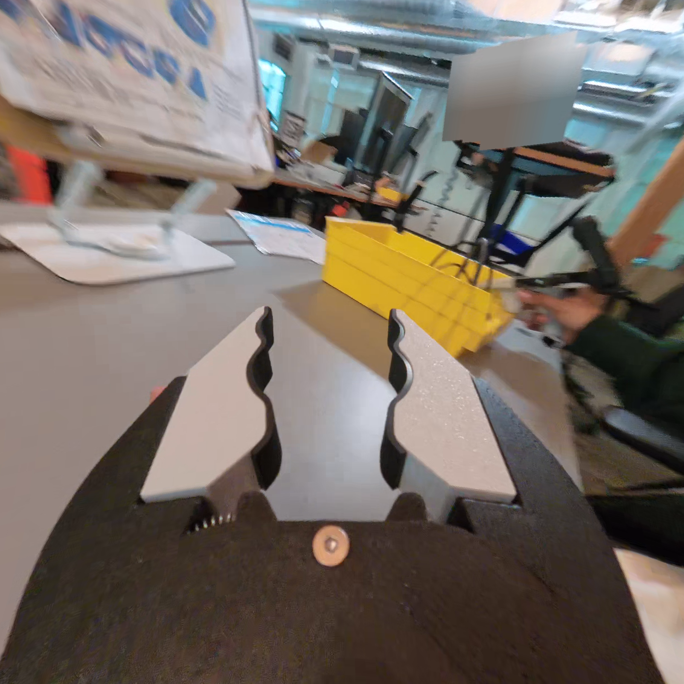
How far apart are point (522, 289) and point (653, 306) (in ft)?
5.230

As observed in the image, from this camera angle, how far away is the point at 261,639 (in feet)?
0.134

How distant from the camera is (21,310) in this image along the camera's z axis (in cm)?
25.1

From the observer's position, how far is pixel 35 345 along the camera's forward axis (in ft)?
0.736

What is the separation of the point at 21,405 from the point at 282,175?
273.8 cm

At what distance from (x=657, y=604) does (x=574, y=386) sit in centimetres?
218.8

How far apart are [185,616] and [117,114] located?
0.362 m

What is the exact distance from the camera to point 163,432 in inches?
2.88

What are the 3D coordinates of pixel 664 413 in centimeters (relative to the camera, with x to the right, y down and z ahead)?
(47.2, 10.4, 45.7)

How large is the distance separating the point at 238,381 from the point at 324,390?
7.76 inches

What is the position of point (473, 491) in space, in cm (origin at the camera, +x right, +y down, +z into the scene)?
(2.7, 3.1, 6.3)

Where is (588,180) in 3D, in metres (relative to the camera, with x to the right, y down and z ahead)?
(1.156, -0.763, 1.449)

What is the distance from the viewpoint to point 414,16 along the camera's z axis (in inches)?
158.56

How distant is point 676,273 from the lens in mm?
3374

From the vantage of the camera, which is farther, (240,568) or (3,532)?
(3,532)

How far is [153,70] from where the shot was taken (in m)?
0.283

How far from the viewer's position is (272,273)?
0.496 m

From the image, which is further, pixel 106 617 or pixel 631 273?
pixel 631 273

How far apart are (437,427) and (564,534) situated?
0.097 ft

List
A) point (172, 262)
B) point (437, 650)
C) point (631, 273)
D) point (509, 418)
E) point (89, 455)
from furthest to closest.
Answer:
point (631, 273)
point (172, 262)
point (89, 455)
point (509, 418)
point (437, 650)

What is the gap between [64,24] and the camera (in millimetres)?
225

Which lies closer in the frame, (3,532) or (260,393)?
(260,393)

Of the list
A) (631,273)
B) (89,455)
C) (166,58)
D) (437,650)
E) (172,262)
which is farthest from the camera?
(631,273)
